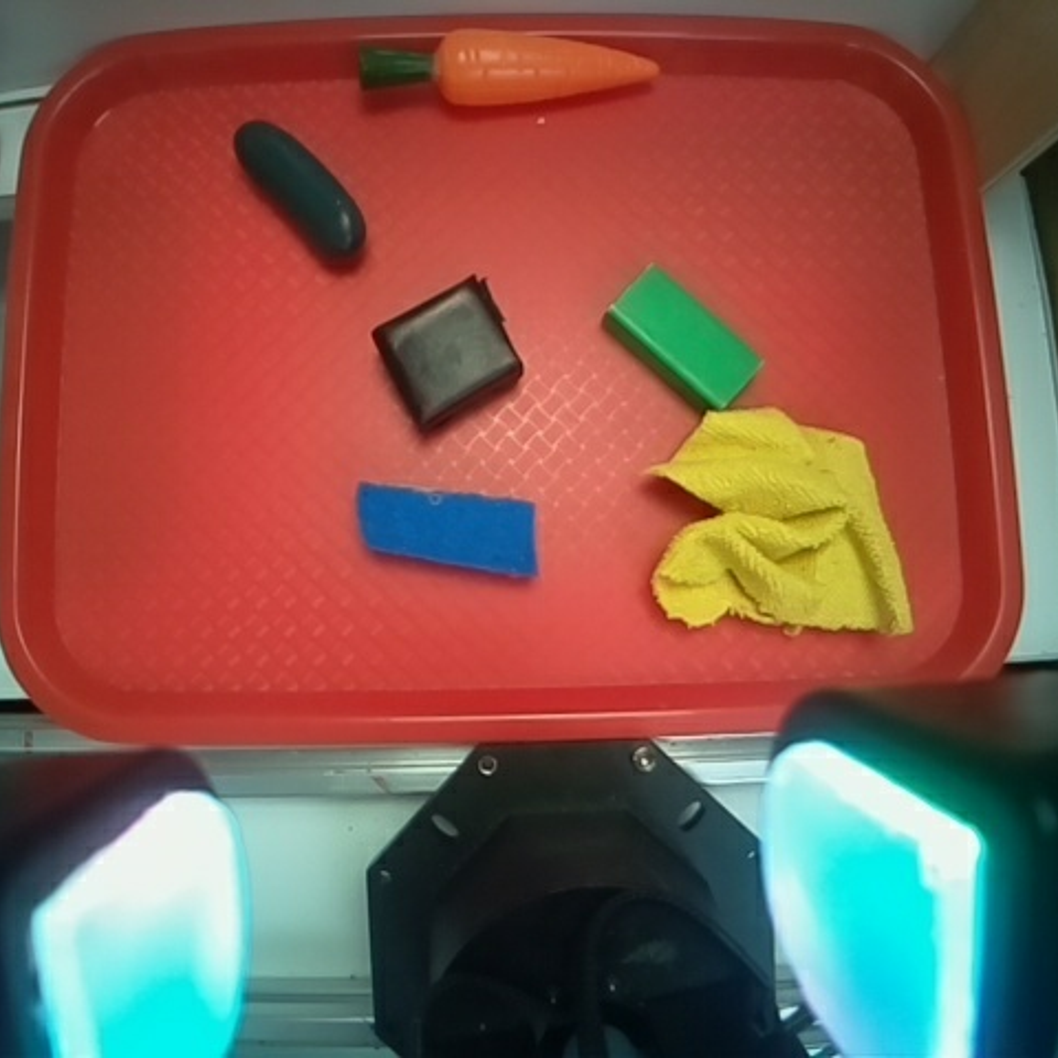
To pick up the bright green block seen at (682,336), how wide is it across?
3.3 centimeters
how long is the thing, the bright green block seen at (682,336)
6.2 centimeters
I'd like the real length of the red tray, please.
40.8 centimeters
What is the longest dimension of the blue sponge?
6.7 centimeters
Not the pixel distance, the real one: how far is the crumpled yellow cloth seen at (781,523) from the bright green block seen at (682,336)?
8.4 centimeters
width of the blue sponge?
2.9 centimeters
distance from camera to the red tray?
28.6 centimeters
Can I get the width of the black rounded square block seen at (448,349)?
4.6 centimeters
